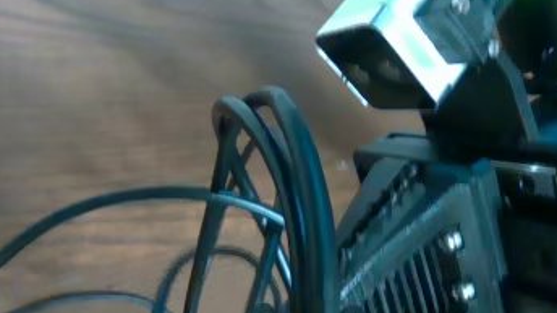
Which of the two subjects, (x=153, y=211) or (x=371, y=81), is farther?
(x=153, y=211)

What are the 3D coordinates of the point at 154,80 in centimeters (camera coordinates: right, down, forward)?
(-11.2, -6.9, 48.7)

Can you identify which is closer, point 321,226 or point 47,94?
point 321,226

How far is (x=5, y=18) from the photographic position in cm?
43.7

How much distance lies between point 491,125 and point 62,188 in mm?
319

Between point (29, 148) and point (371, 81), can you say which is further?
point (29, 148)

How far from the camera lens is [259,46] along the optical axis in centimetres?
58.2

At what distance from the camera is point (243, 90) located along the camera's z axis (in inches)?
21.27

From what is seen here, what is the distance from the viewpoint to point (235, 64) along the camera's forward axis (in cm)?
55.0

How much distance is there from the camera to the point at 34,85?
0.424 m

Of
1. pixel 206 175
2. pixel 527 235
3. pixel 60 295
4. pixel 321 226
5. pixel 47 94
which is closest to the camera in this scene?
pixel 321 226

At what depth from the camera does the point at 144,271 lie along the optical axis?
0.402 m

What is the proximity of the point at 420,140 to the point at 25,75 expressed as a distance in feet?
1.096

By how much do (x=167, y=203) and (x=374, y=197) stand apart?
278 mm

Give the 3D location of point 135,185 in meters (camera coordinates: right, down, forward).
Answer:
(-0.114, 0.023, 0.430)

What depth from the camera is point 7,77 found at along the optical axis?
0.414 metres

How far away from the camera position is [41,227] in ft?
1.239

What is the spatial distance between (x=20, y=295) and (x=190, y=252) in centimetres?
12.4

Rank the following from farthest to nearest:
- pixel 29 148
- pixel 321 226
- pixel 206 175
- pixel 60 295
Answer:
pixel 206 175, pixel 29 148, pixel 60 295, pixel 321 226

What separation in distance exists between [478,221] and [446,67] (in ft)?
0.173

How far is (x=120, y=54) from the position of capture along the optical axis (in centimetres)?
48.0

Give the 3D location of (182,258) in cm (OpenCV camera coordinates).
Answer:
(-7.5, 8.1, 42.2)

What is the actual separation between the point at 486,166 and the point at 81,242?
305mm
